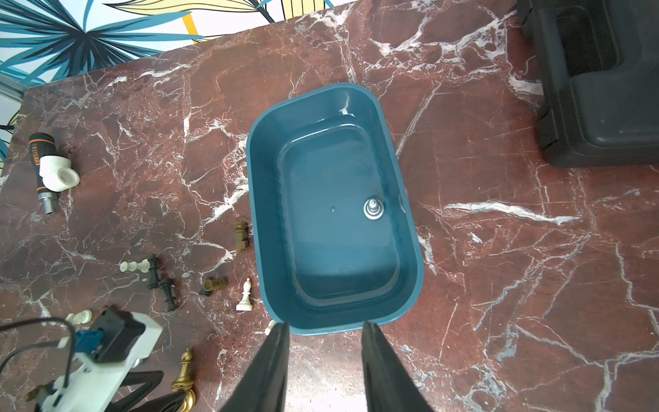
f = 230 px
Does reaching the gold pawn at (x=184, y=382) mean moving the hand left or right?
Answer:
left
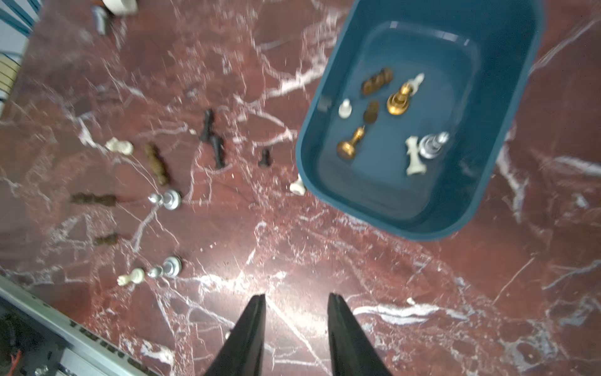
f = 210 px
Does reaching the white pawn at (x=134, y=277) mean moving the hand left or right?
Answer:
left
